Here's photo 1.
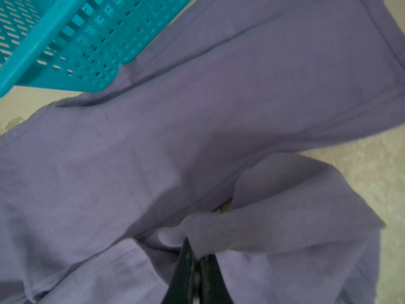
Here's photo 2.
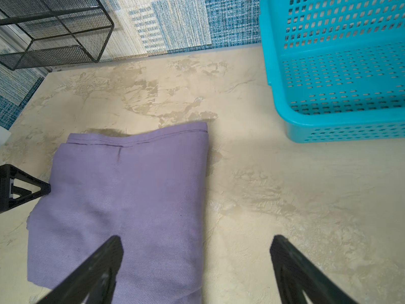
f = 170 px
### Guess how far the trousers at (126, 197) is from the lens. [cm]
Around 29.3 centimeters.

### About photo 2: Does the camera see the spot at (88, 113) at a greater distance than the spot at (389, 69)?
Yes.

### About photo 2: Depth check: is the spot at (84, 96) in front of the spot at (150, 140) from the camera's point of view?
No.

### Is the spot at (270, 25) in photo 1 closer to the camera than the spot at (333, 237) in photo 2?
Yes.

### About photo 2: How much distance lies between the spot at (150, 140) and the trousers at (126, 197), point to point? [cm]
Around 10.4 centimeters.

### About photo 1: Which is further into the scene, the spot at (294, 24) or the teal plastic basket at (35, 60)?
The spot at (294, 24).

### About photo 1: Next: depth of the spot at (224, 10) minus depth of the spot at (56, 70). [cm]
Around 4.5 centimeters.

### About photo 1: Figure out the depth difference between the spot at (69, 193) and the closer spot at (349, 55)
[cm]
Around 4.7 centimeters.

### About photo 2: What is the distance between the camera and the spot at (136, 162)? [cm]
Around 31.2 centimeters.

